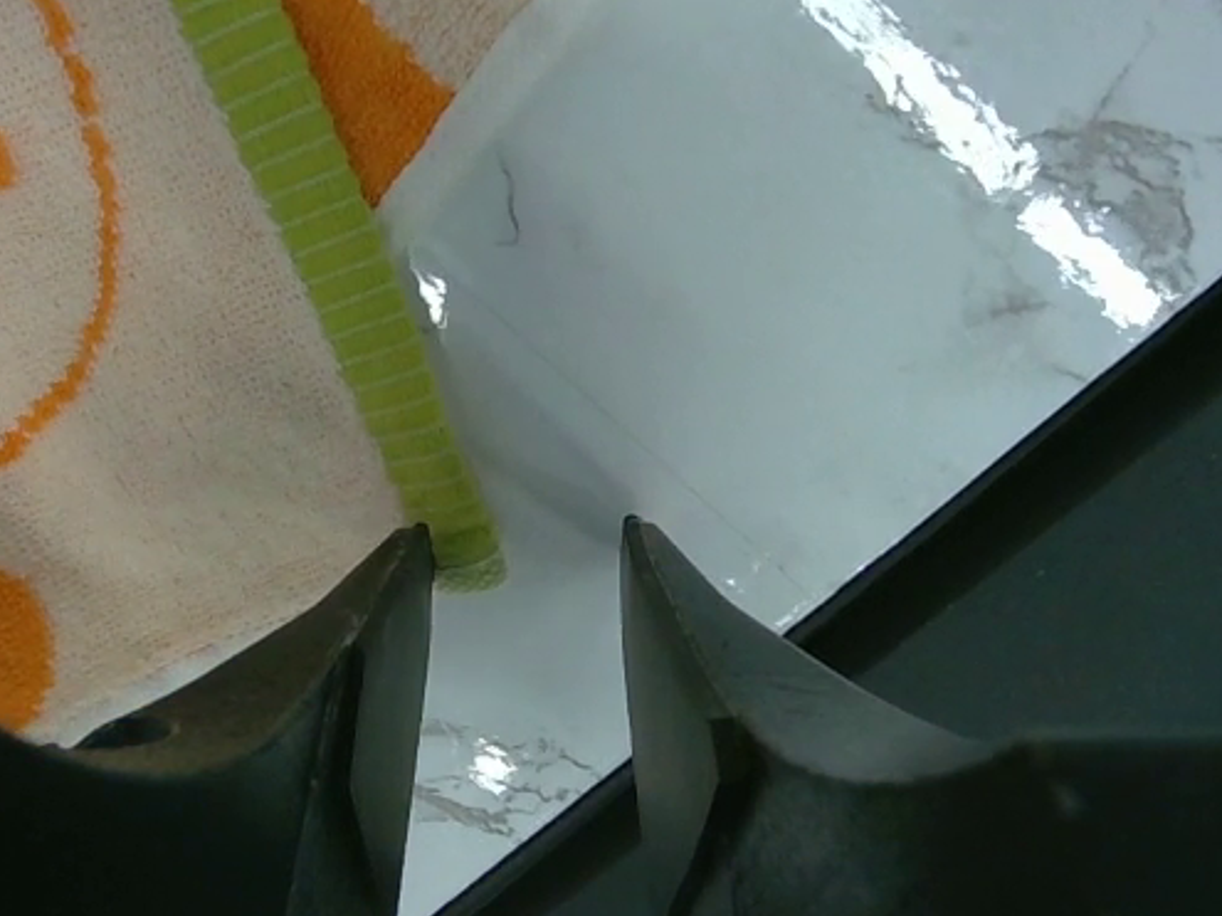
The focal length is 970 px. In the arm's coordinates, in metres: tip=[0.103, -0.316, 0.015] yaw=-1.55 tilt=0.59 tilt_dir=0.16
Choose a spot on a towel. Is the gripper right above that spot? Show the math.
Towel: at (82, 391)
Spot straight below the gripper: (525, 536)
Offset right in the picture ≈ -0.071 m
Offset up in the picture ≈ 0.023 m
Picture right, in the arm's axes = (cos(yaw), sin(yaw)) = (cos(-1.55), sin(-1.55)) = (0.021, -1.000)
Picture up, in the arm's axes = (-sin(yaw), cos(yaw)) = (1.000, 0.021)
Move = offset right * picture right + offset up * picture up = -0.071 * (0.021, -1.000) + 0.023 * (1.000, 0.021) = (0.022, 0.071) m
New position = tip + move = (0.103, -0.316) + (0.022, 0.071) = (0.125, -0.245) m
Length of the move = sqrt(0.022^2 + 0.071^2) = 0.074 m
Lined up (within 0.02 m)? 0.074 >= 0.02, so no
